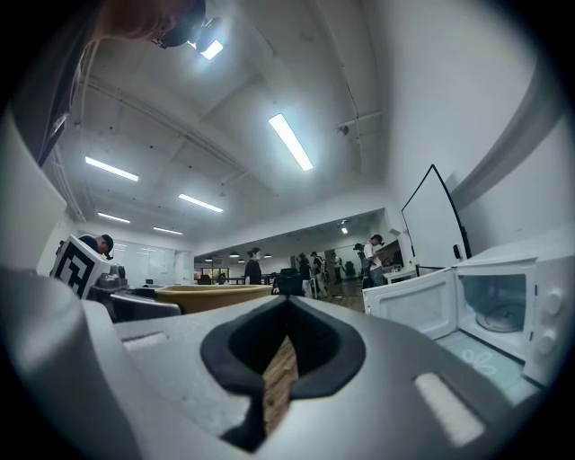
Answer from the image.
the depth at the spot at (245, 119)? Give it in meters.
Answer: 1.89
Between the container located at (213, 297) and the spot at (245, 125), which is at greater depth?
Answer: spot at (245, 125)
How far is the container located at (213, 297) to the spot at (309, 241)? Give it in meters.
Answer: 5.63
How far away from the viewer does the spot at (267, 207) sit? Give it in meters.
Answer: 4.36
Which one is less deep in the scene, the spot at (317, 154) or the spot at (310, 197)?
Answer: spot at (317, 154)
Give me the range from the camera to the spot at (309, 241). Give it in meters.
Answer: 5.66
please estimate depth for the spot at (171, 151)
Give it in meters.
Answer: 2.19
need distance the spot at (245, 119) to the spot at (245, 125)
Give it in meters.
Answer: 0.12
